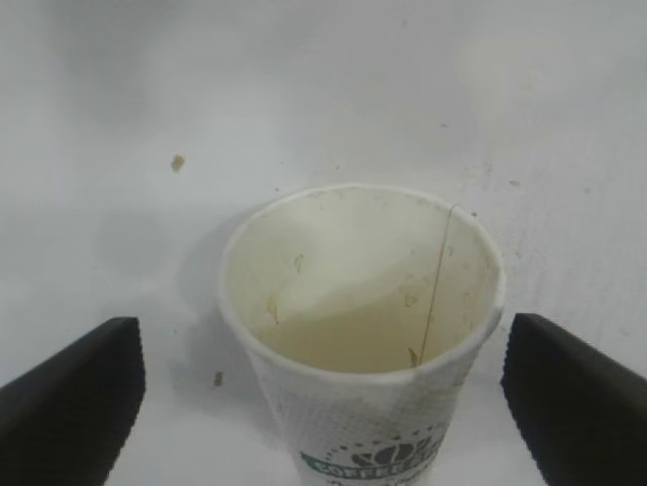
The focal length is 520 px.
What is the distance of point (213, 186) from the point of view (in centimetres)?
20.1

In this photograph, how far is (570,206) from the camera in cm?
18.2

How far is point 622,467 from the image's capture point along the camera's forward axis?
82 mm

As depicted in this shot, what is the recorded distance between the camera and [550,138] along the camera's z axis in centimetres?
17.0

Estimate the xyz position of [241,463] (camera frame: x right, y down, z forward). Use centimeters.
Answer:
(-5.8, 15.2, 34.2)

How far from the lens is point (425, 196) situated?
0.609ft

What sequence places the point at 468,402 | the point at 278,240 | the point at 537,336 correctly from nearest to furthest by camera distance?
1. the point at 537,336
2. the point at 278,240
3. the point at 468,402

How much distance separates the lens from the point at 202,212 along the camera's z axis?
208 mm

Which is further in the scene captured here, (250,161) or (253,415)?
(253,415)

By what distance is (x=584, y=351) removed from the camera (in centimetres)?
10.0

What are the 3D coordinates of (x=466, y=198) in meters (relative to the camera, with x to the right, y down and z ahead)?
(0.049, -0.011, 0.187)

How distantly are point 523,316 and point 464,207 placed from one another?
0.077 meters

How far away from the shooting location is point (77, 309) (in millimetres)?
259

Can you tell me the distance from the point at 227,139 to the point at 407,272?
0.274ft

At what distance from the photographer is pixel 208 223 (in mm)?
210

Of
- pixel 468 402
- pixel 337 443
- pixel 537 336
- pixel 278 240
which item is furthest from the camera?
pixel 468 402

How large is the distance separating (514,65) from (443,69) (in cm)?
2.1

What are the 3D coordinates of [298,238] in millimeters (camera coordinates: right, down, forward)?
(-12, 3, 195)

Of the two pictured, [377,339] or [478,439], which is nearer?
[377,339]

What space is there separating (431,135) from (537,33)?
0.044m

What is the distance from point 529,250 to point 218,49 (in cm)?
13.1

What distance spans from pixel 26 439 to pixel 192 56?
13.3 centimetres

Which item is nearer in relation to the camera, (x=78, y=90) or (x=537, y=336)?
(x=537, y=336)
